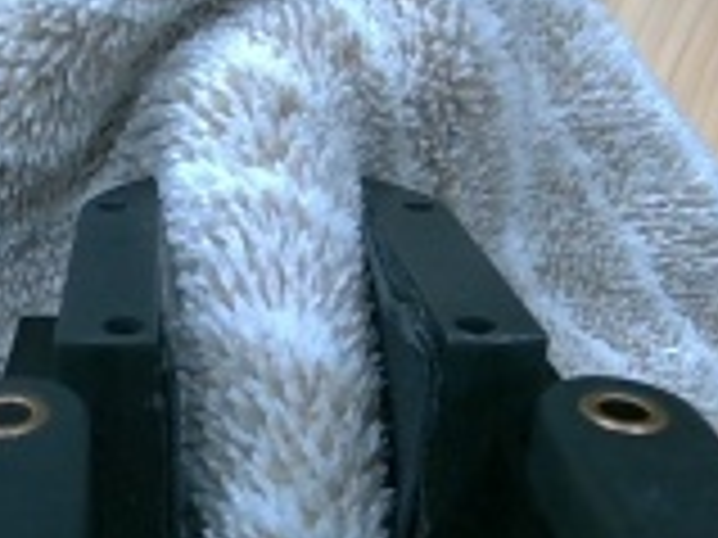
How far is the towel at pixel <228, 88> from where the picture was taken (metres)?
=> around 0.101m
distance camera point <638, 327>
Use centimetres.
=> around 13.7cm
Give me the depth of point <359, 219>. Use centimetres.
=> around 10.5cm
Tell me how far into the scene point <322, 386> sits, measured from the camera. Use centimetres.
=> around 9.2cm
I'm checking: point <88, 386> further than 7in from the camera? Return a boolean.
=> false
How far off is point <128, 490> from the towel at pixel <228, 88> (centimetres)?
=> around 4.3cm
